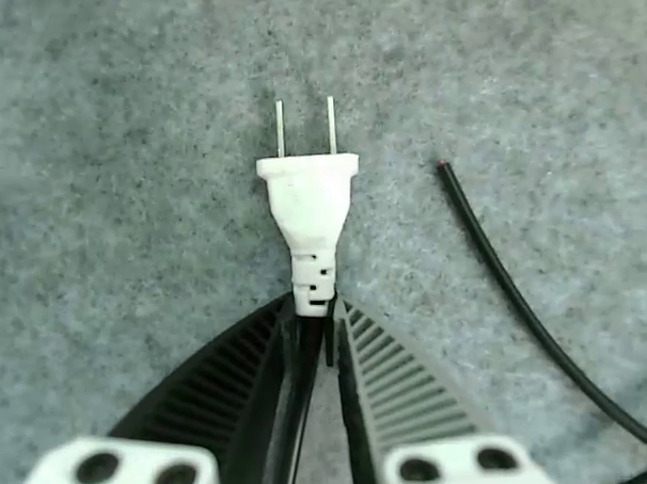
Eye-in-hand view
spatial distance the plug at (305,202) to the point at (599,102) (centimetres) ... 7
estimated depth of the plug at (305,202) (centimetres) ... 11
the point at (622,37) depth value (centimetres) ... 12
